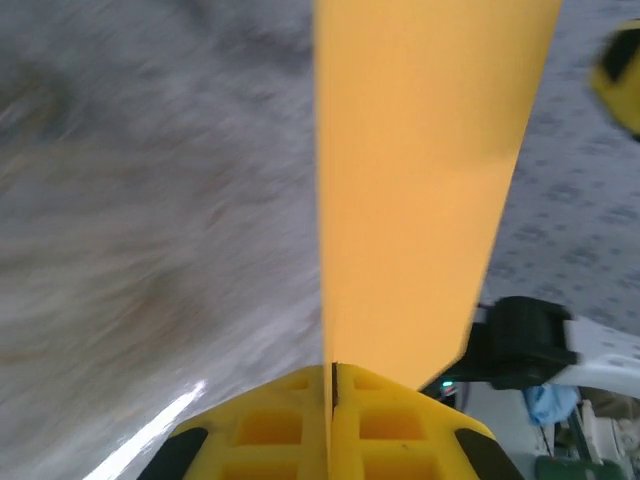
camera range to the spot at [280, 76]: 14.3 in
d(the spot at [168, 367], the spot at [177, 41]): 8.6 in
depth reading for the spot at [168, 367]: 8.7 in
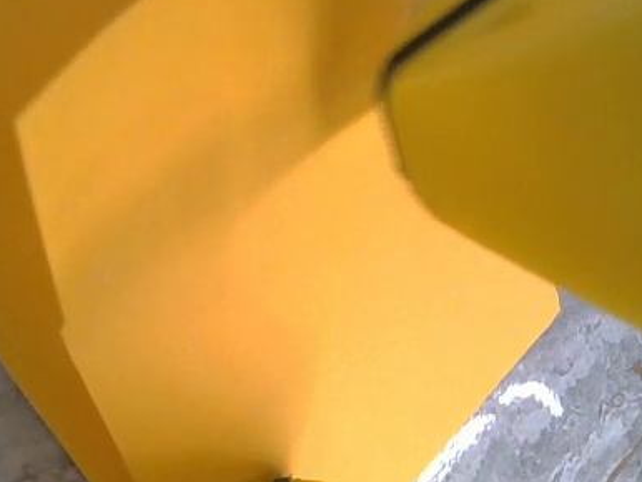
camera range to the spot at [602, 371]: 6.1 in
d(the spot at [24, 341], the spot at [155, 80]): 1.3 in
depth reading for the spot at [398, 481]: 4.3 in
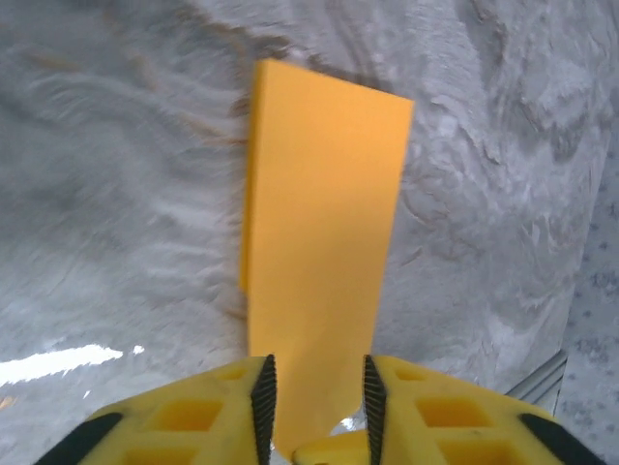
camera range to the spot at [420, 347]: 11.6 in
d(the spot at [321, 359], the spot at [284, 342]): 1.3 in
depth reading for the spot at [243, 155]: 6.3 in
